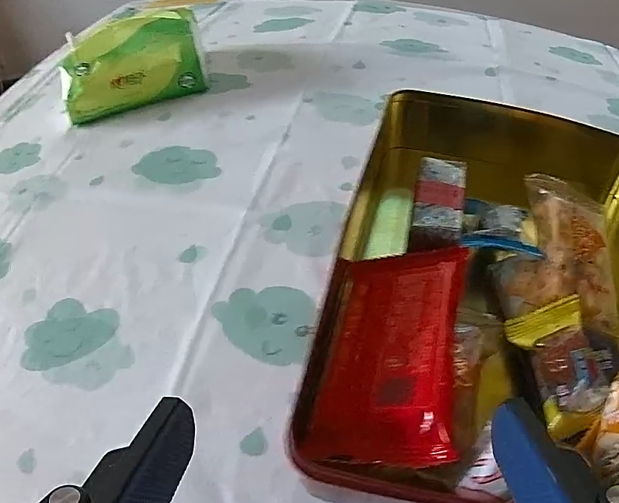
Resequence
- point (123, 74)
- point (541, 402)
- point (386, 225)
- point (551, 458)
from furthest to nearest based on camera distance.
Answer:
point (123, 74) > point (386, 225) > point (541, 402) > point (551, 458)

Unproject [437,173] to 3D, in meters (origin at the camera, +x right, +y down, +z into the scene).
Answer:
(0.069, -0.043, 0.240)

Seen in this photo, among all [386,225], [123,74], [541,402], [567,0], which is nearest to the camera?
[541,402]

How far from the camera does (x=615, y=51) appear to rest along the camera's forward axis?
0.45m

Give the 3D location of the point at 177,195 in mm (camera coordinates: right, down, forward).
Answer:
(-89, -38, 299)

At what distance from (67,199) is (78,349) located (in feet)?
0.44

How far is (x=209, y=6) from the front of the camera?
561 millimetres

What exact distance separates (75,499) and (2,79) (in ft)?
7.53

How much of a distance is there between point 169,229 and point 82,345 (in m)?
0.09

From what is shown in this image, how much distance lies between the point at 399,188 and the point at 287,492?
0.19 meters

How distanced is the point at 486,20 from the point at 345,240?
0.46 metres

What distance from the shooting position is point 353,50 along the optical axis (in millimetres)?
428

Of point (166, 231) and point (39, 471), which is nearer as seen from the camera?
point (39, 471)

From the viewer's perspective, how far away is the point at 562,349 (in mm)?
163

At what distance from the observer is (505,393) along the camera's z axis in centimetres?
19.5

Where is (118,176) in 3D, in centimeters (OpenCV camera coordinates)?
(-14.3, -5.7, 31.9)

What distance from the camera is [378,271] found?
0.22 metres

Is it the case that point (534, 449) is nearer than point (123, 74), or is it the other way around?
point (534, 449)

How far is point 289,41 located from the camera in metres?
0.45

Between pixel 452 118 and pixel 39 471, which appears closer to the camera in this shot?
pixel 39 471

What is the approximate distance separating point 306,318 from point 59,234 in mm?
188

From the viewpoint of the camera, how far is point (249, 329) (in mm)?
228

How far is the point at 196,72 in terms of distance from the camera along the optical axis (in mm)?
373
